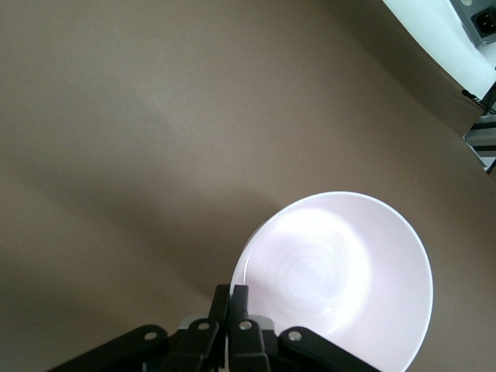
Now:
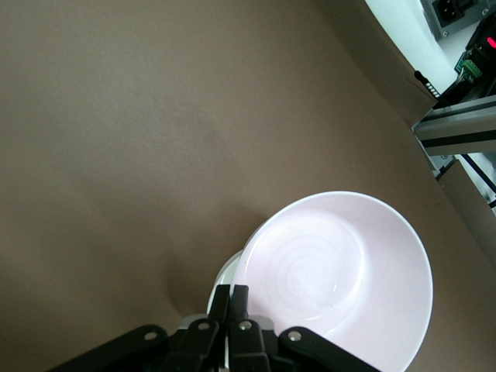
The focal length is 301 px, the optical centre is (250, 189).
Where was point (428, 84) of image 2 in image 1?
[476, 98]
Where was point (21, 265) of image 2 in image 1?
[186, 311]
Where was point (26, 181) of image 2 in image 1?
[177, 252]
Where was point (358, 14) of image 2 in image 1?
[405, 48]
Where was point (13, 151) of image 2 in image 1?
[164, 232]
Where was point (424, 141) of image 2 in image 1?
[475, 146]
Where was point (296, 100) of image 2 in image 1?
[363, 138]
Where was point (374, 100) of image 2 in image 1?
[427, 120]
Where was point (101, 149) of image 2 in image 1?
[224, 215]
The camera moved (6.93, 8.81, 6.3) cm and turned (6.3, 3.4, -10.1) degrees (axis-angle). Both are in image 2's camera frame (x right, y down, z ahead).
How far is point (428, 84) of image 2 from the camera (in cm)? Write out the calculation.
In image 1: (476, 98)
Lens distortion: small
Corrected for the turn = (476, 98) rotated by (-6.3, -3.4, 10.1) degrees = (454, 173)
Parallax in y = 173 − 84 = 89 px
Pixels from centre = 173 − 189 = -16 px
Depth = (focal length × move down − pixels from centre × move ahead) ÷ parallax = (301 × 8.81 − (-16) × 6.3) ÷ 89 = (2651.81 − (-100.8)) ÷ 89 = 2752.61 ÷ 89 = 30.9 cm
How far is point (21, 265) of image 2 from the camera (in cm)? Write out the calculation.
In image 1: (186, 311)
Lens distortion: small
Corrected for the turn = (186, 311) rotated by (-6.3, -3.4, 10.1) degrees = (138, 338)
Parallax in x = 138 − 21 = 117 px
Pixels from centre = 138 − 250 = -112 px
Depth = (focal length × move right − pixels from centre × move ahead) ÷ parallax = (301 × 6.93 − (-112) × 6.3) ÷ 117 = (2085.93 − (-705.6)) ÷ 117 = 2791.53 ÷ 117 = 23.9 cm
